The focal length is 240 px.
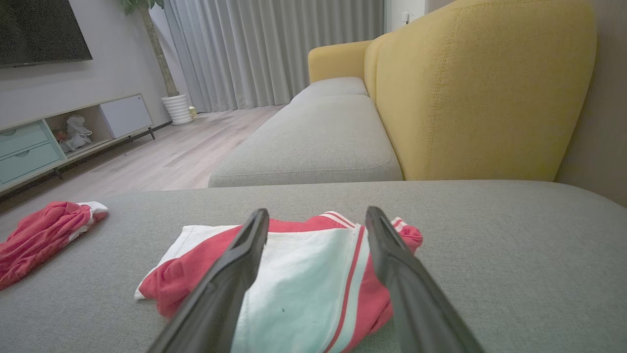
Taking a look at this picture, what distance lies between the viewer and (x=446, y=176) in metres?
0.541

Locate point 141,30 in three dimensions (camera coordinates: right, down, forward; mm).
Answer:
(-2169, -2095, 2926)

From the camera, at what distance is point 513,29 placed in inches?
15.50

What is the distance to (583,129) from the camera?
0.448m

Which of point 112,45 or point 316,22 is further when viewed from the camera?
point 316,22

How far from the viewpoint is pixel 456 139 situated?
1.634 feet

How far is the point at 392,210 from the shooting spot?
362mm

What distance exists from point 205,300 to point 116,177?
7.426 feet

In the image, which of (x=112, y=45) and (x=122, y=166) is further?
(x=112, y=45)

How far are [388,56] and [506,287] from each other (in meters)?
1.036

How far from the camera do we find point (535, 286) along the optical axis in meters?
0.228

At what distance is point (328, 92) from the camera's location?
5.664 feet

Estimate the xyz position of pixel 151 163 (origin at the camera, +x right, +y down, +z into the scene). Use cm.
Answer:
(-132.6, -26.5, 194.7)

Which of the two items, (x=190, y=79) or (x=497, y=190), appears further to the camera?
(x=190, y=79)

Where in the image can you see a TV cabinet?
(54, 137)

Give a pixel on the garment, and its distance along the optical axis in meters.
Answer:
[303, 274], 0.185 meters

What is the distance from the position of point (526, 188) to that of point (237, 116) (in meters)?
3.494

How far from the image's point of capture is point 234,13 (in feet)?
10.682

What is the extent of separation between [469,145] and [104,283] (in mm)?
660
